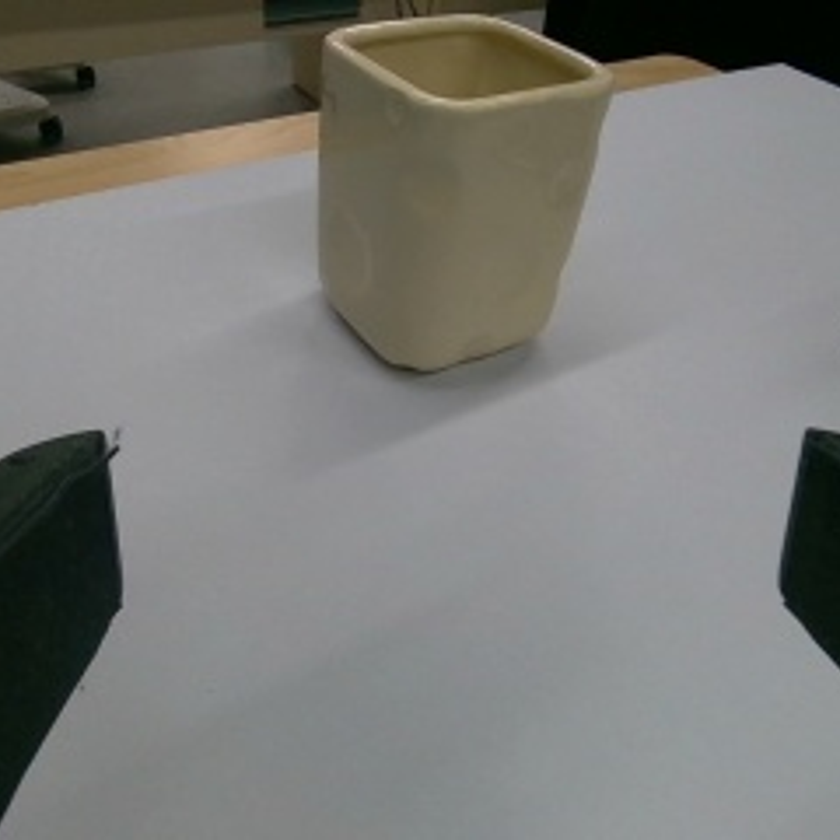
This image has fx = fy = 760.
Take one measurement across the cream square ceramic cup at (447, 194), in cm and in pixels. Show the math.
Physical size ≈ 9.6 cm
Opposite edges: (320, 194), (586, 194)
Apparent size = 586 - 320 = 266 px
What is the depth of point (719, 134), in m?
0.505
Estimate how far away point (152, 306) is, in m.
0.319
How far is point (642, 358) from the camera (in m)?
0.315
